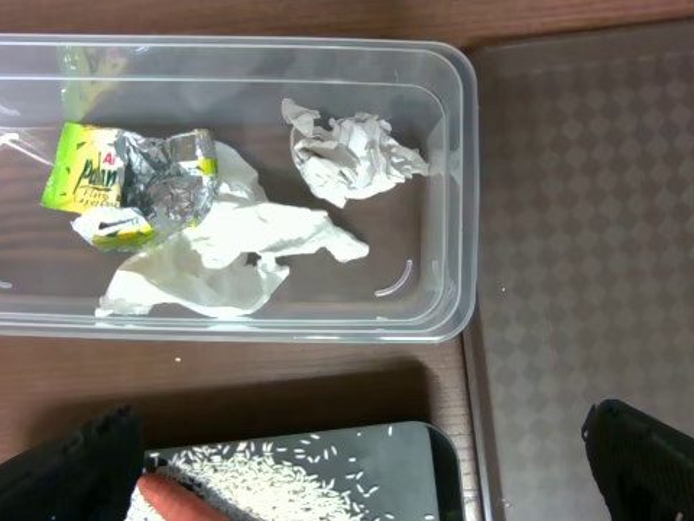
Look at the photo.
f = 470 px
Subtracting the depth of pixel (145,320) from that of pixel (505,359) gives 2.6 inches.
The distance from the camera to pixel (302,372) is 11.8 inches.
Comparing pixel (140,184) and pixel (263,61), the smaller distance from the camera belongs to pixel (263,61).
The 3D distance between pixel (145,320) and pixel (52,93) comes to 5.7 inches.
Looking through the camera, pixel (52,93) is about 10.4 inches away.
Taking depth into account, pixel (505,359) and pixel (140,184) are 9.4 inches apart.
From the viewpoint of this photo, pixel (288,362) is 11.8 inches away.
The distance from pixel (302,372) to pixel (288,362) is 0.4 inches.
